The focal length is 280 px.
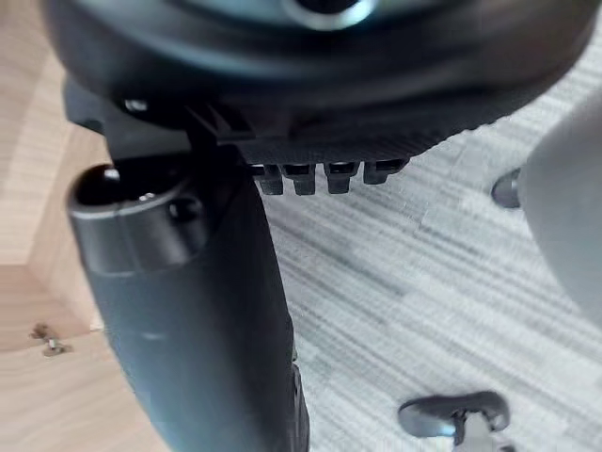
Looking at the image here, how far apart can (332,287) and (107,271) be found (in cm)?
59.0

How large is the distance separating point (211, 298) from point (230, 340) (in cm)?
1.2

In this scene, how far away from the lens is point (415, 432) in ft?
1.78

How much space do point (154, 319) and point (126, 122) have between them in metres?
0.04

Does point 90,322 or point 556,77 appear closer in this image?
point 556,77

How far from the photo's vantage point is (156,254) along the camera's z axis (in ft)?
0.17

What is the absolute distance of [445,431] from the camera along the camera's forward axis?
518mm

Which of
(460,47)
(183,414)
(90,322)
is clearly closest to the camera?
(460,47)

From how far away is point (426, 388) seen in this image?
1.809 feet

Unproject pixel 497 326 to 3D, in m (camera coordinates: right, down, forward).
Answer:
(0.342, 0.173, 0.512)

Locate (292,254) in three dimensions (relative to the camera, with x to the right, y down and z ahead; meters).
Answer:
(-0.035, 0.057, 0.657)

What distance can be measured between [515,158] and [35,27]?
1059mm

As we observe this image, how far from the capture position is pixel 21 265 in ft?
2.68

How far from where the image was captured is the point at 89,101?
0.163 feet

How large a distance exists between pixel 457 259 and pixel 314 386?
408 millimetres

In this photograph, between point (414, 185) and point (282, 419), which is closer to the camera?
point (282, 419)

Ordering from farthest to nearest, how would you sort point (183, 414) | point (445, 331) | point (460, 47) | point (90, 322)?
1. point (90, 322)
2. point (445, 331)
3. point (183, 414)
4. point (460, 47)

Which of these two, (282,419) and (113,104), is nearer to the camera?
(113,104)

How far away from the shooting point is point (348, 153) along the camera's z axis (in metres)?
0.07

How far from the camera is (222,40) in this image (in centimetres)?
4.1

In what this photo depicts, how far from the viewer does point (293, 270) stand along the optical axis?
0.66 metres

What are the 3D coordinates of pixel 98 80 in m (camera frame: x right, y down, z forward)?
(-0.034, -0.024, 0.046)

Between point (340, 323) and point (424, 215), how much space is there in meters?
0.28
